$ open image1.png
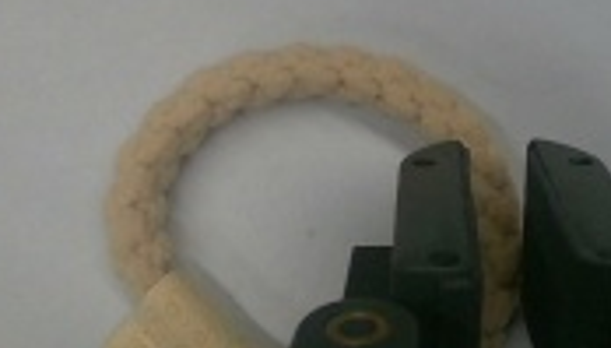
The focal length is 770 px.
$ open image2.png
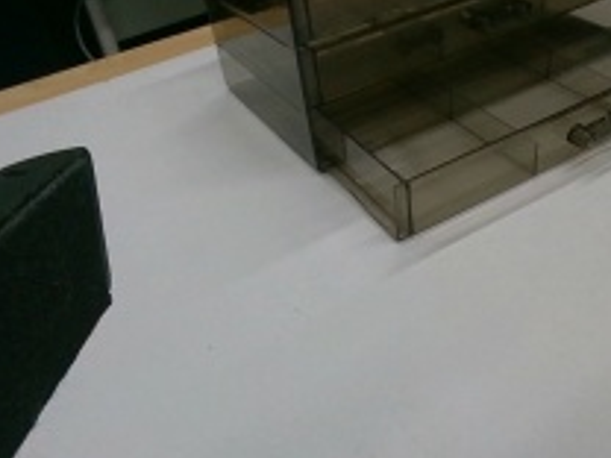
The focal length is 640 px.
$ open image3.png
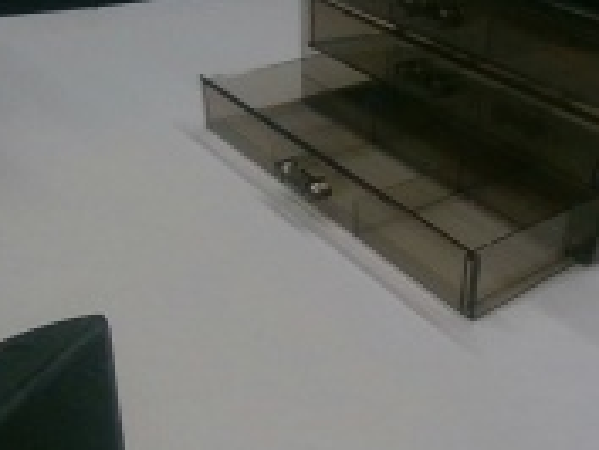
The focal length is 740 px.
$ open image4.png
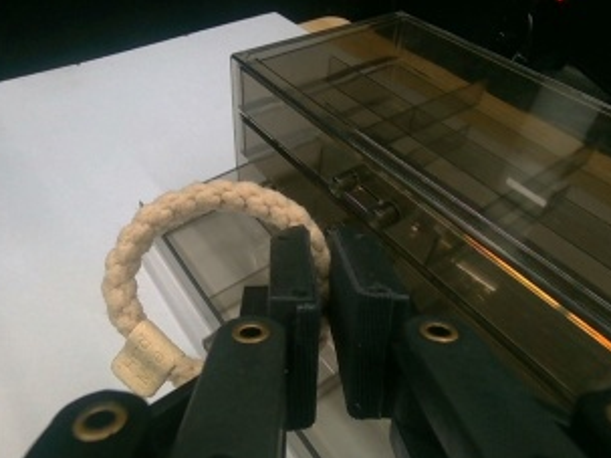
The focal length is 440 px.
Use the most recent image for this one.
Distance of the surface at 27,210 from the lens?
From where the picture was taken, the surface at 27,210 is about 11.6 inches away.
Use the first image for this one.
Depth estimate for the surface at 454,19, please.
The estimated depth of the surface at 454,19 from the camera is 4.7 inches.
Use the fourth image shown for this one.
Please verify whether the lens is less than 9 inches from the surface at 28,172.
nope
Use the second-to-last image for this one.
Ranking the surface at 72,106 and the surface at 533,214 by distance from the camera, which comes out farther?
When the surface at 72,106 and the surface at 533,214 are compared by camera distance, the farther is the surface at 72,106.
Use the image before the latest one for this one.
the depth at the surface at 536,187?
The estimated depth of the surface at 536,187 from the camera is 13.2 inches.
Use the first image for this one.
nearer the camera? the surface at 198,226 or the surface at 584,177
In the depth comparison of the surface at 198,226 and the surface at 584,177, the closer one is the surface at 584,177.
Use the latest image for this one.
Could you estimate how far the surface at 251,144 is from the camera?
The surface at 251,144 sits 10.8 inches from the camera.
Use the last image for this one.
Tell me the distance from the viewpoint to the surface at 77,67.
The distance from the camera to the surface at 77,67 is 17.4 inches.
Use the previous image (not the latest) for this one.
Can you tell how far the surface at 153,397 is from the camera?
The depth of the surface at 153,397 is 10.0 inches.
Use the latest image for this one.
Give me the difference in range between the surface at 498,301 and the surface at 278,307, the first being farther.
From the viewpoint, the surface at 498,301 is farther than the surface at 278,307 by approximately 3.7 inches.
